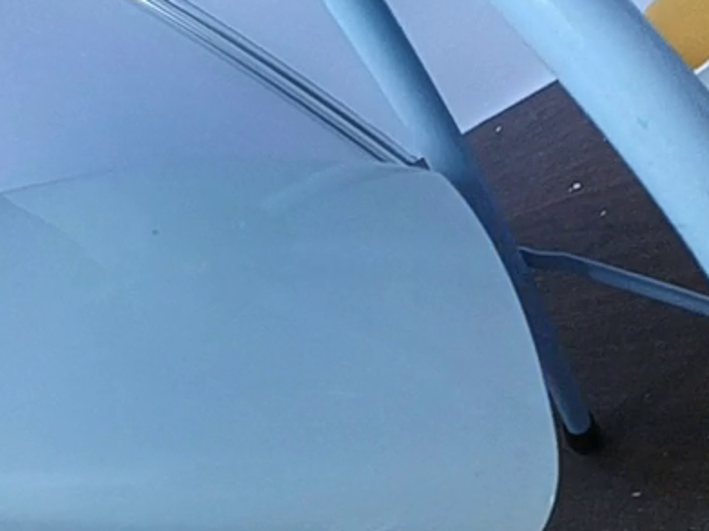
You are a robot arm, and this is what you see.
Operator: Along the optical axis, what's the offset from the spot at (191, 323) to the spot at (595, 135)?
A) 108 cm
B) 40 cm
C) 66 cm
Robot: B)
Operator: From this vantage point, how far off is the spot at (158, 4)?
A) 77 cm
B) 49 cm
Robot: A)
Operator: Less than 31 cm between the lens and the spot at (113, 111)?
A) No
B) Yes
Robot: A)
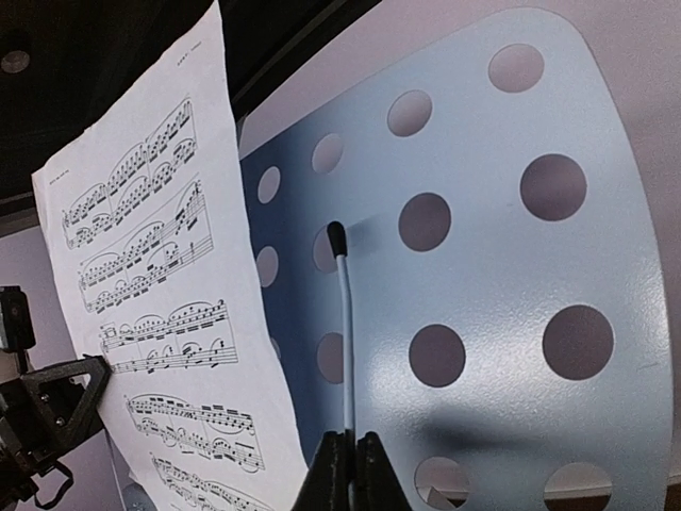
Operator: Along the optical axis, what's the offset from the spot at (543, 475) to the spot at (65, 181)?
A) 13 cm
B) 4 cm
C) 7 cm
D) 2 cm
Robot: A)
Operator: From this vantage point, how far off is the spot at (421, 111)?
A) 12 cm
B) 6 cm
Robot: A)
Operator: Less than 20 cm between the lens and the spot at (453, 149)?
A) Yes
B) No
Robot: A)
